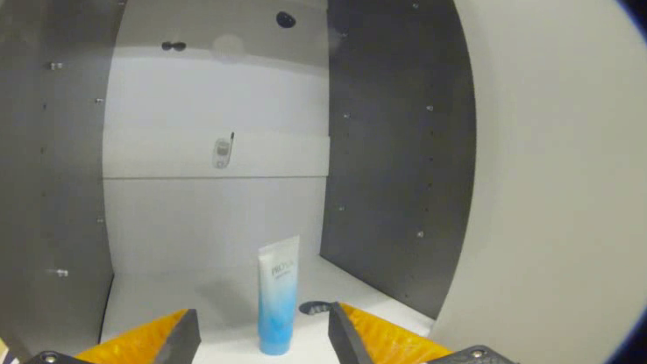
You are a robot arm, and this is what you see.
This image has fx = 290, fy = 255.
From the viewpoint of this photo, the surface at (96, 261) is 23 centimetres away.
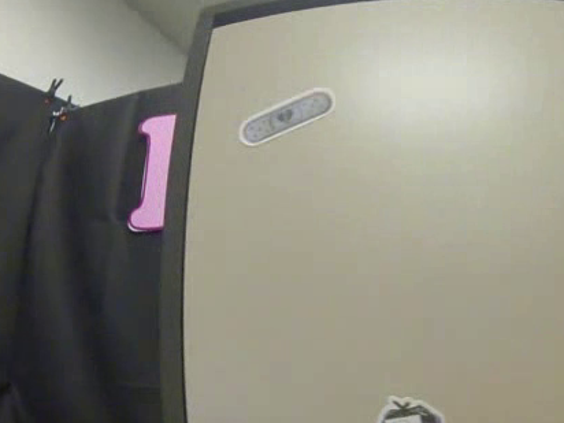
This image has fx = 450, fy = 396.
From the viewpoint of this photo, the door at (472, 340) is 20 centimetres away.
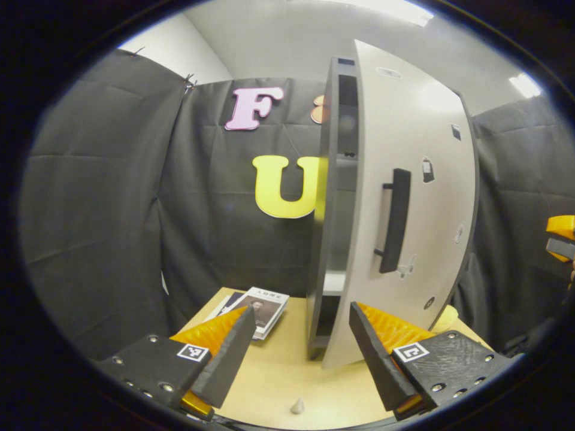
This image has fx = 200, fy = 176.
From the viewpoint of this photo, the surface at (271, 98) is 86 centimetres away.
